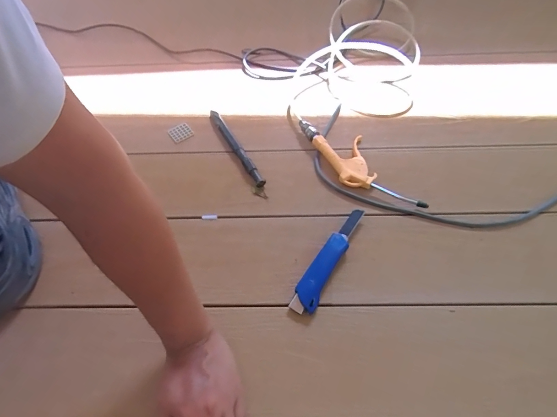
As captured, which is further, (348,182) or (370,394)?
(348,182)

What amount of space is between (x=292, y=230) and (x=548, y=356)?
1.244 feet

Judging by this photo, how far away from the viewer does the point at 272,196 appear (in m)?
0.593

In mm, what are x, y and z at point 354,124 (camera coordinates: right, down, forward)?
(154, -170, 685)

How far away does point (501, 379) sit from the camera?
0.422 m

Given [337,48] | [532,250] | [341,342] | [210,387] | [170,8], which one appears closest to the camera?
[210,387]

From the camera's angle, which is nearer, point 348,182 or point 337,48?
point 348,182

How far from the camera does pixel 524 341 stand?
447 mm

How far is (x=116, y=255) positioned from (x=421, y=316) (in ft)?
1.300

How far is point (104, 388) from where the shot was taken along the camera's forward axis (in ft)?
1.436

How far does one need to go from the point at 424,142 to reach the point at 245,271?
418mm

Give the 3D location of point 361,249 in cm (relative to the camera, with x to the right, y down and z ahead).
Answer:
(13.1, 6.5, 53.6)

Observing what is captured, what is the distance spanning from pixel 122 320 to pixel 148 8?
1353 mm

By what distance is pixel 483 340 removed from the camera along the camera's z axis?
0.450 meters

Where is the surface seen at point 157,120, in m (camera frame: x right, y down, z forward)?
(-0.250, -0.181, 0.702)

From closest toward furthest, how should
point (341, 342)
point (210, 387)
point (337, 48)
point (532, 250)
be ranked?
point (210, 387)
point (341, 342)
point (532, 250)
point (337, 48)

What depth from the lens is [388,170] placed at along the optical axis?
60.2 centimetres

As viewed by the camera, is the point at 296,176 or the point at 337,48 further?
the point at 337,48

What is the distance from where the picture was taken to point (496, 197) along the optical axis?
57.0cm

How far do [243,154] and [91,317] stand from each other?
0.359 metres

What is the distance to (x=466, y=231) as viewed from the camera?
1.775 feet

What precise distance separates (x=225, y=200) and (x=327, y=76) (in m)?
0.396

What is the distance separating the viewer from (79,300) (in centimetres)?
50.4
